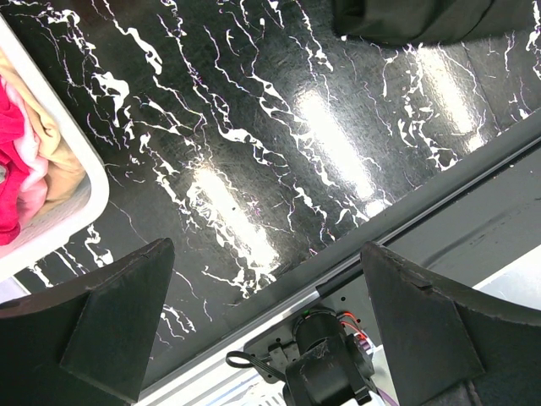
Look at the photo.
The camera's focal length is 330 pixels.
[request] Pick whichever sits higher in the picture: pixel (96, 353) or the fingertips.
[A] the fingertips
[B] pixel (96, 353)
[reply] A
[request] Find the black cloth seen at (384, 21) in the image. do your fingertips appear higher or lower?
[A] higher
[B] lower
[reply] B
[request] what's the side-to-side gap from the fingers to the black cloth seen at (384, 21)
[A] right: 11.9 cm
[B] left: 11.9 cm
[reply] A
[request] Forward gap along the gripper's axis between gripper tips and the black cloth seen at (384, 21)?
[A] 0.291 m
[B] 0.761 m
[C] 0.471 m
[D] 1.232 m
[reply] A
